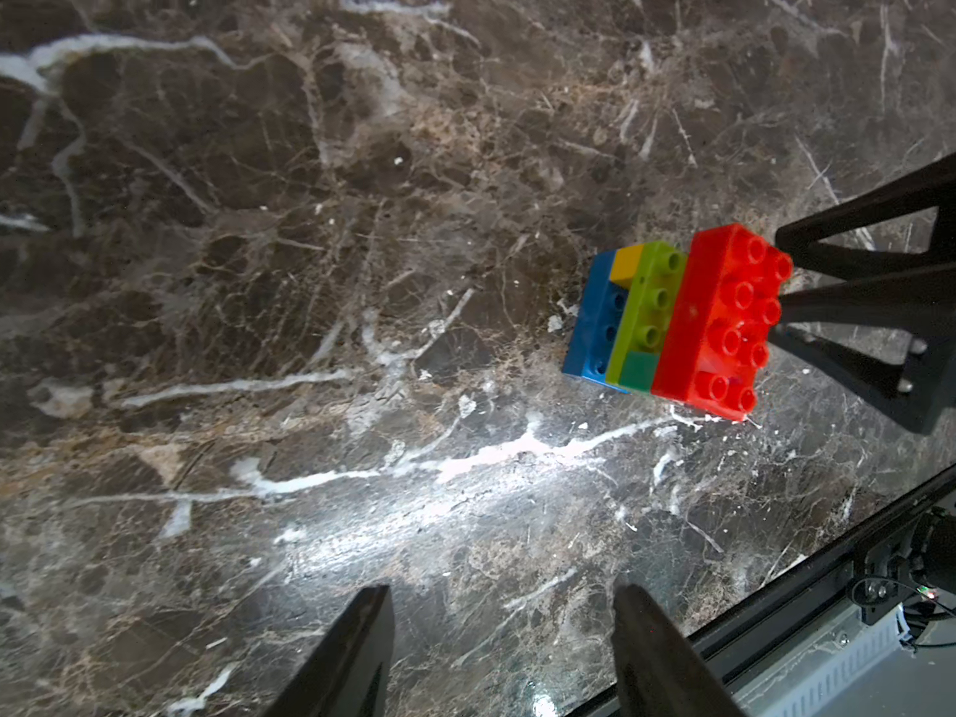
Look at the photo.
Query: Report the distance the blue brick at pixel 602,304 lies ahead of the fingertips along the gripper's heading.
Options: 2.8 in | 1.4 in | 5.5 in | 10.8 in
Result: 5.5 in
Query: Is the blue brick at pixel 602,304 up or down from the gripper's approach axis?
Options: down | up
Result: up
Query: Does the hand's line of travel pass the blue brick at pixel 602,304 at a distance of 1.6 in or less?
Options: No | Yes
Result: No
